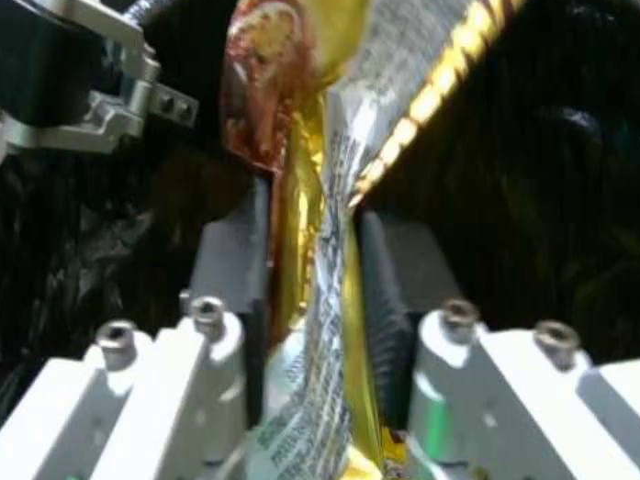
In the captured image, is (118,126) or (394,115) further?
(118,126)

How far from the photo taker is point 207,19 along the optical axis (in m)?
0.171

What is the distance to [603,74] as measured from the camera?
0.154 metres

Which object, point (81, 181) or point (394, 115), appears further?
point (81, 181)

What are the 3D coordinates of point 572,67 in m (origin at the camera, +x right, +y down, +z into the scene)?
(0.084, -0.044, 0.157)

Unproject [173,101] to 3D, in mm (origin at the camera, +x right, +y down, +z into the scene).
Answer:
(-58, -41, 172)

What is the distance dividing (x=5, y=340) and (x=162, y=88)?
0.332ft

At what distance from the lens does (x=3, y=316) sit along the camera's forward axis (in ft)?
0.562

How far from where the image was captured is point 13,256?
17.4 centimetres

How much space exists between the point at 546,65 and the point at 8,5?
0.170 meters

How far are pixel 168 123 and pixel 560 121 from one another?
0.148m

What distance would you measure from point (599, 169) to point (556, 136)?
0.016 meters

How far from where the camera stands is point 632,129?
0.156 meters

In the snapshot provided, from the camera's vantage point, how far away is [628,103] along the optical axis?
15.4 cm

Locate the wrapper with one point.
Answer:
[314,175]

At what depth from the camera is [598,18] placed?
0.148 m

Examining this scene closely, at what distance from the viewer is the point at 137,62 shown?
15.0 cm
